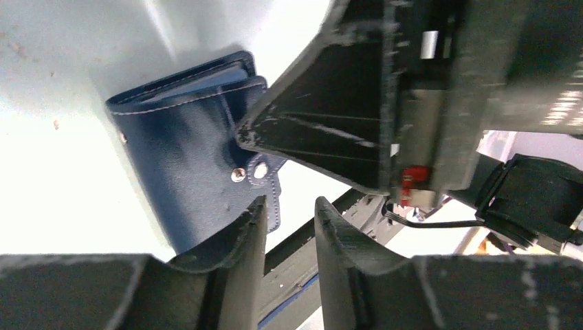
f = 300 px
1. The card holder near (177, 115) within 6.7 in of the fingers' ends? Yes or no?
yes
